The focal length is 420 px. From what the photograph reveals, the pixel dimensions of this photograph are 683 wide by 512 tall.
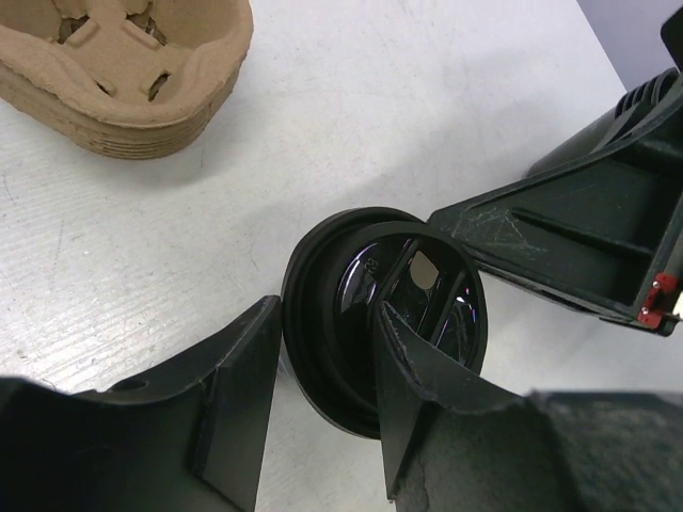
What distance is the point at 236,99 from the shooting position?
26.1 centimetres

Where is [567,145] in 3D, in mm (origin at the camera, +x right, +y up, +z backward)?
(162, 82, -296)

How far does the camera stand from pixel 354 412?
151mm

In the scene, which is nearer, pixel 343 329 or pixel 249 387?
pixel 249 387

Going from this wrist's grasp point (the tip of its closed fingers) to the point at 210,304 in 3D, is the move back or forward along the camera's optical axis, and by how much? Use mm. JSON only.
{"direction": "forward", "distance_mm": 80}

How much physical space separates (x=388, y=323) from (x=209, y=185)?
166 millimetres

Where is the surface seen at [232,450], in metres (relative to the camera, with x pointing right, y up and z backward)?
(-0.022, -0.039, -0.086)

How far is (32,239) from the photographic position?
0.665 ft

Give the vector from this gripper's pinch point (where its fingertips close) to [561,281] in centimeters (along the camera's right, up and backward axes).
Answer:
(9.0, 0.9, -1.1)

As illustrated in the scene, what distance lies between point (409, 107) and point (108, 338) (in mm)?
251

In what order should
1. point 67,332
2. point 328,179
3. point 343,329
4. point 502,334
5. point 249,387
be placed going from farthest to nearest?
point 502,334 > point 328,179 > point 67,332 > point 343,329 > point 249,387

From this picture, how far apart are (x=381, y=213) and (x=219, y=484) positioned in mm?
114

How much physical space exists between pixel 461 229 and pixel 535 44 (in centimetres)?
32.4

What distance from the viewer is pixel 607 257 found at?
0.158 meters

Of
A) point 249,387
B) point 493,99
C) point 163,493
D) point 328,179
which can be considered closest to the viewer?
point 163,493

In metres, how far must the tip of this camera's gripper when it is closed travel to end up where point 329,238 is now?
0.026

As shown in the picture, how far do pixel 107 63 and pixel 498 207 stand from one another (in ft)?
0.644

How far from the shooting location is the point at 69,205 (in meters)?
0.212

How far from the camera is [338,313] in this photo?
0.145m

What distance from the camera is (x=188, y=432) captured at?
0.203ft

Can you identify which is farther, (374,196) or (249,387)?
(374,196)

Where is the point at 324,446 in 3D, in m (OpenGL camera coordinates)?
(-0.008, -0.105, -0.236)

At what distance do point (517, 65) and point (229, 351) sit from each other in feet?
1.272

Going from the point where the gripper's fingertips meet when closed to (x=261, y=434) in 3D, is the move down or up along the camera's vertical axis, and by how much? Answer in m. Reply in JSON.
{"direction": "down", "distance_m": 0.032}

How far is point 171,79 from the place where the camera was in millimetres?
196

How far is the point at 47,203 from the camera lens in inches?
8.21

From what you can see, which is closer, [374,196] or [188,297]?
[188,297]
